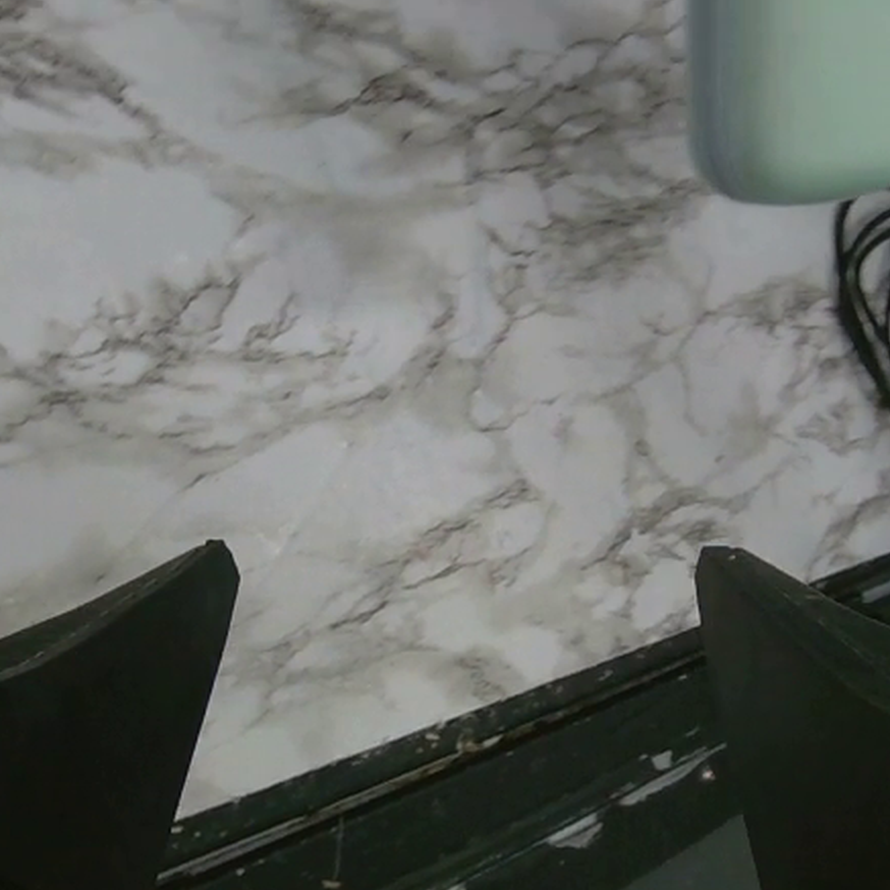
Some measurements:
1. Which direction, left or right, aligns the end effector with the pale mint-green zip case located at (817, 64)?
right
2. How far must the end effector move forward until its tips are level with the pale mint-green zip case located at (817, 64)?
5.4in
